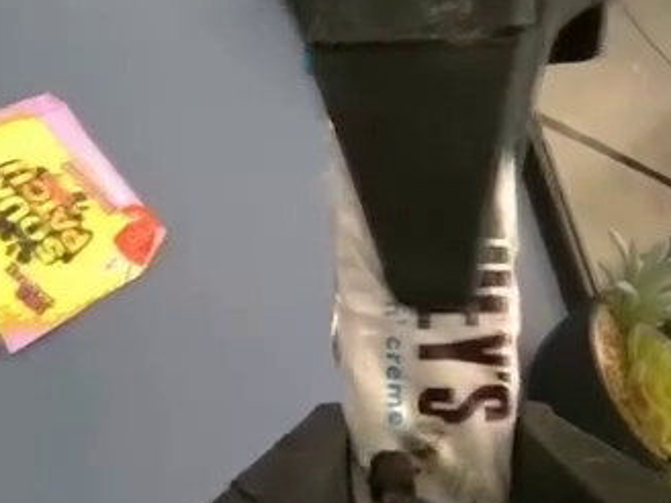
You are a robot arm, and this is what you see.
Query: Is the gap between the fingertips and the bar at column 422, row 322 smaller than 4 centimetres? (Y/N)
Result: Y
